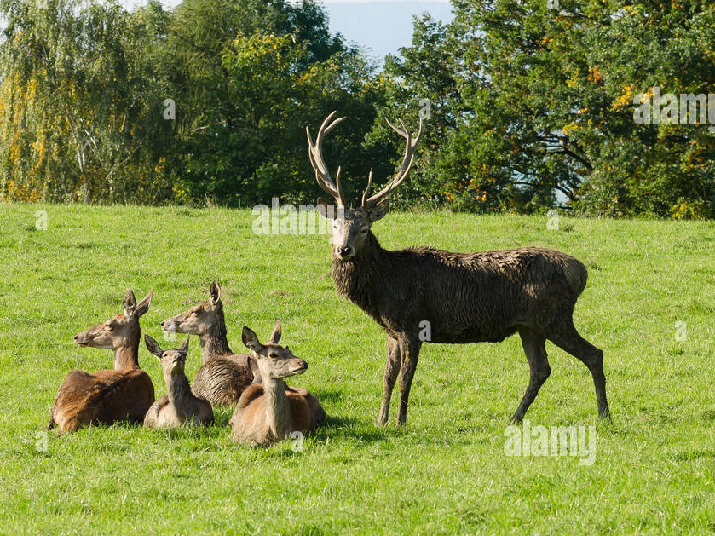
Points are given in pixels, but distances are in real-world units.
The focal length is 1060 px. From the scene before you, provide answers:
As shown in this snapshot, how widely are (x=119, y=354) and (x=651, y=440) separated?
5.91 meters

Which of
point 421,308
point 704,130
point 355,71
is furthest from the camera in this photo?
point 355,71

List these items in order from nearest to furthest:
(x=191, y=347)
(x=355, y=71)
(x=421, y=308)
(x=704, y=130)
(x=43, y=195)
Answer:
(x=421, y=308)
(x=191, y=347)
(x=704, y=130)
(x=43, y=195)
(x=355, y=71)

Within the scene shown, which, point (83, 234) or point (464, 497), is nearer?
point (464, 497)

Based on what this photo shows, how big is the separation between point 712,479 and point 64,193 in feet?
113

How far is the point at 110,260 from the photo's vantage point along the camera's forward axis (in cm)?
1982

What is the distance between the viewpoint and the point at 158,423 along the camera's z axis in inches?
413

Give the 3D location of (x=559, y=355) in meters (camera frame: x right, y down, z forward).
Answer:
(2.77, 1.21, 14.80)

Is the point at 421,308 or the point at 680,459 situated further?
the point at 421,308

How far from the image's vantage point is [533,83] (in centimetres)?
3607

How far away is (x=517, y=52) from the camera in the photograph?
39.0 metres

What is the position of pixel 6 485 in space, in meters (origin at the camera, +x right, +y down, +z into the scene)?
(-2.90, 1.80, 8.65)

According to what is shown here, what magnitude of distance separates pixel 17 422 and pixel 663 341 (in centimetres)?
917

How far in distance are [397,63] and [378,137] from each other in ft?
14.1

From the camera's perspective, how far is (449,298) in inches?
435

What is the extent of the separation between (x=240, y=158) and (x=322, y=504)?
140 ft

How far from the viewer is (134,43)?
4108 centimetres

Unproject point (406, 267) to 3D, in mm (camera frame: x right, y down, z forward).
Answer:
(510, -9, 11257)

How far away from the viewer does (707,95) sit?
1182 inches

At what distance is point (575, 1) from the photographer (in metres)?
35.9

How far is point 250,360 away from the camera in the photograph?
11920mm

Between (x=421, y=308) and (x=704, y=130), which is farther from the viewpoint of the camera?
(x=704, y=130)

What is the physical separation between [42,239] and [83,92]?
20.2m
